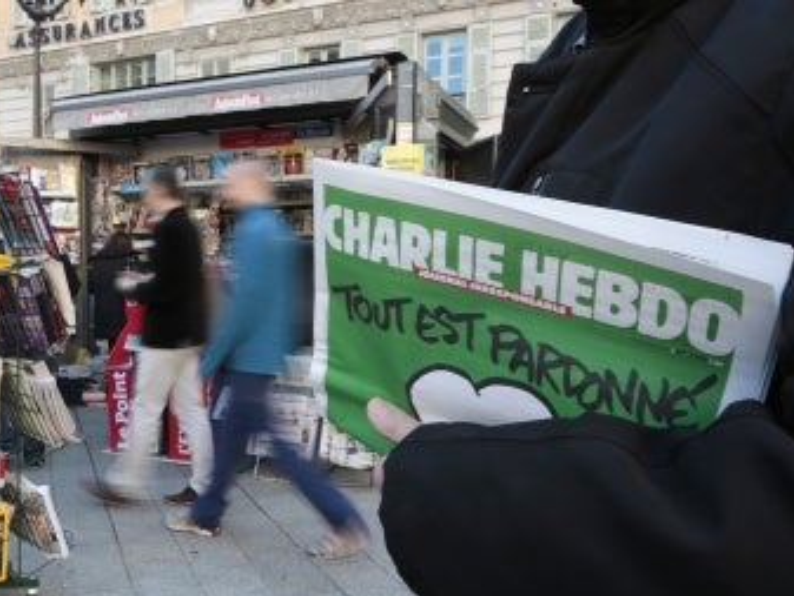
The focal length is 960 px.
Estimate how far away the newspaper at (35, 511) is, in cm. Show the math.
Edges: (20, 475), (49, 558)
Actual size: about 36.3 cm
Apparent size = sqrt((49 - 20)^2 + (558 - 475)^2) = 88 px
Distance from the camera = focal length * actual size / apparent size = 960 * 36.3 / 88 = 396.0 cm
